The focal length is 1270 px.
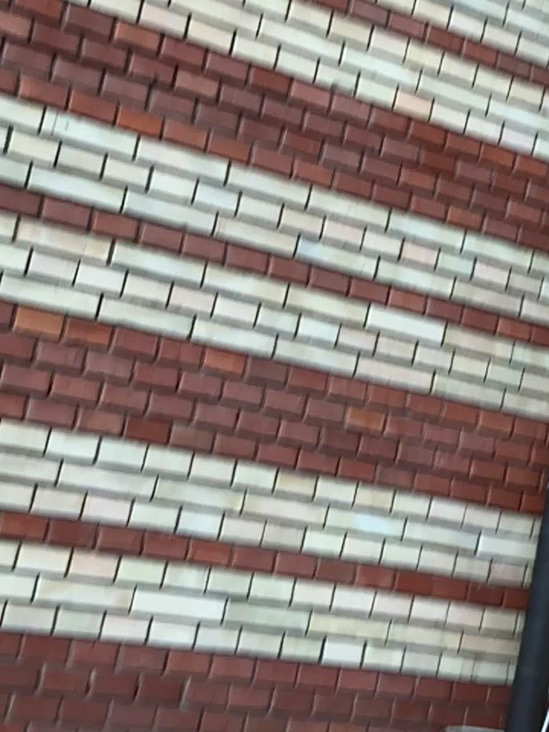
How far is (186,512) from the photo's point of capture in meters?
3.39

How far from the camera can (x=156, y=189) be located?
10.9 ft

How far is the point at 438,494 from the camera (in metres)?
3.69

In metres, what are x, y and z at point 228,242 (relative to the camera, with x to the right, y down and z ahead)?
(-0.12, -0.33, 3.41)

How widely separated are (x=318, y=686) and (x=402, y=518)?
1.67 ft

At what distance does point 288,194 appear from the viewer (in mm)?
3477

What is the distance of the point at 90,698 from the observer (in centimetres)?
331

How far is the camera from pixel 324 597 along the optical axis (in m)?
3.56

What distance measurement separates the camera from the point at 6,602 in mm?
3224

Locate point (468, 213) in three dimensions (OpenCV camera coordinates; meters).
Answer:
(0.57, -0.45, 3.69)

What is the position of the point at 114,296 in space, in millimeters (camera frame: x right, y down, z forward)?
(-409, -180, 3299)

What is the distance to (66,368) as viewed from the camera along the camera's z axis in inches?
128

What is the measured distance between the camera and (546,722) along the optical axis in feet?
12.0
